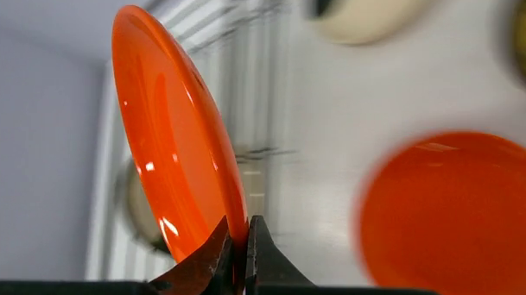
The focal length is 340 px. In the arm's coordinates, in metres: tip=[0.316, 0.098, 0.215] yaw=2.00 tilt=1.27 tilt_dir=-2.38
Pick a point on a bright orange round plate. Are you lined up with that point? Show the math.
Bright orange round plate: at (442, 216)
Going straight down, the gripper lands at: (414, 243)
Offset right in the image ≈ 0.024 m
Offset up in the image ≈ 0.019 m
Image right, in the arm's axes = (cos(yaw), sin(yaw)) = (cos(2.00), sin(2.00)) = (-0.416, 0.909)
Image up, in the arm's axes = (-sin(yaw), cos(yaw)) = (-0.909, -0.416)
Move = offset right × image right + offset up × image up = 0.024 × (-0.416, 0.909) + 0.019 × (-0.909, -0.416) = (-0.027, 0.014) m
New position = tip + move = (0.316, 0.098) + (-0.027, 0.014) = (0.289, 0.112) m
Length of the move = √((-0.027)² + 0.014²) = 0.030 m
Lined up (within 0.02 m)? 0.030 ≥ 0.02, so no
